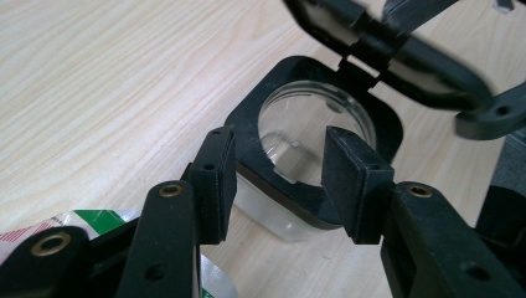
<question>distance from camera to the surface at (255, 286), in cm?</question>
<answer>17.0 centimeters</answer>
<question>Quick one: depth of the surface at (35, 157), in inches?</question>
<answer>7.3 inches</answer>
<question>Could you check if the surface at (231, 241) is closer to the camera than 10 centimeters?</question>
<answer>no</answer>
